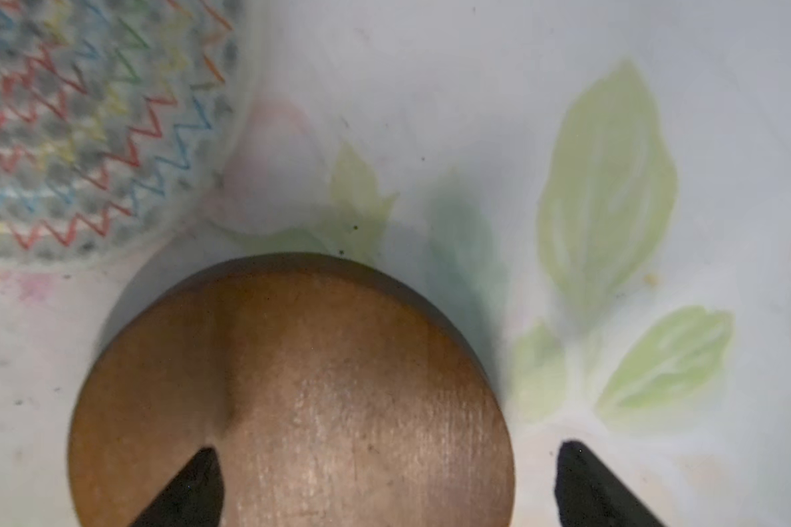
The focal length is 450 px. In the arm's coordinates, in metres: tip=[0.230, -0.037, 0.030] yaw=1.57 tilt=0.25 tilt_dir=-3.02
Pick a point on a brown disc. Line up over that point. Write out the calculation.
Brown disc: at (323, 367)
Where the gripper would land: (382, 436)
Gap right in the picture ~ -0.014 m
Gap up in the picture ~ 0.016 m
Picture right, in the arm's axes = (cos(yaw), sin(yaw)) = (cos(1.57), sin(1.57)) = (0.001, 1.000)
Picture up, in the arm's axes = (-sin(yaw), cos(yaw)) = (-1.000, 0.001)
Move = gap right * picture right + gap up * picture up = -0.014 * (0.001, 1.000) + 0.016 * (-1.000, 0.001) = (-0.016, -0.014) m
New position = tip + move = (0.230, -0.037) + (-0.016, -0.014) = (0.214, -0.051) m
Length of the move = sqrt((-0.016)**2 + (-0.014)**2) = 0.021 m
Lined up to begin with (within 0.02 m)? 0.021 >= 0.02, so no
